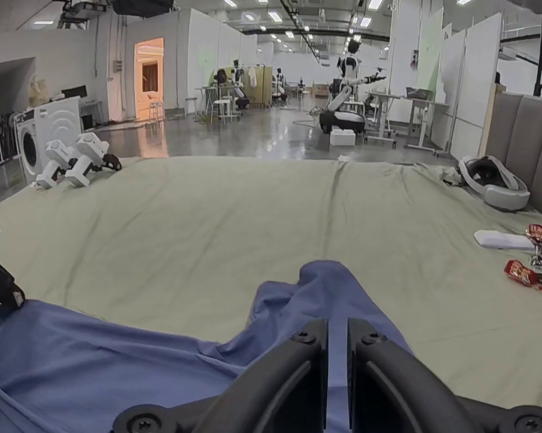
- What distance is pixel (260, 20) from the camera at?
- Around 6.22 meters.
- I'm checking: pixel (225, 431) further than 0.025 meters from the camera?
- Yes.
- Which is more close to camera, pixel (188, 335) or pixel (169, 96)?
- Pixel (188, 335).
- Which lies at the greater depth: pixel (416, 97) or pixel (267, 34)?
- Pixel (267, 34).
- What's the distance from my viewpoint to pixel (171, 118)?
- Around 6.49 meters.
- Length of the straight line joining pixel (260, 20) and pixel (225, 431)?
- Around 8.36 meters.
